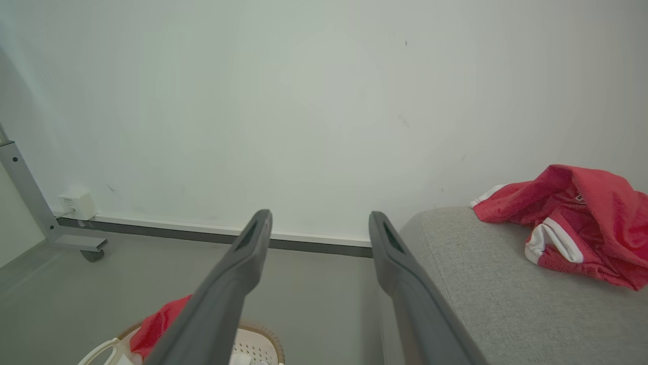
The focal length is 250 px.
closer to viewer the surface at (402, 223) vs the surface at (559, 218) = surface at (559, 218)
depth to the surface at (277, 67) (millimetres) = 564
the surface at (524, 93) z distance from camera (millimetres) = 523
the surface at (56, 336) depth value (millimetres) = 542
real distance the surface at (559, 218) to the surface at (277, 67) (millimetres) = 576
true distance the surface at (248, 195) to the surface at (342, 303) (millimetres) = 411
